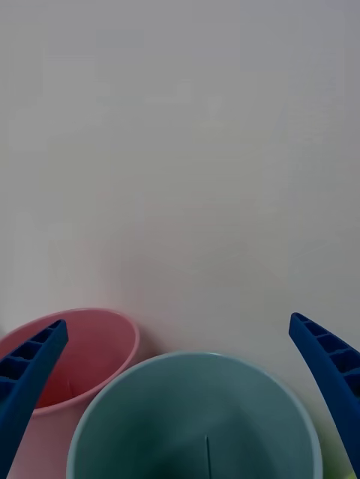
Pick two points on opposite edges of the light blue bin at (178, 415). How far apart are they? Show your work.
True size: about 16.4 cm
Edge pixels: (83, 415), (307, 415)
Size in pixels = 307 - 83 = 224 px
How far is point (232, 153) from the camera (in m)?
0.230
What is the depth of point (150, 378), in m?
0.271
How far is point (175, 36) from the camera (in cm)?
23.3
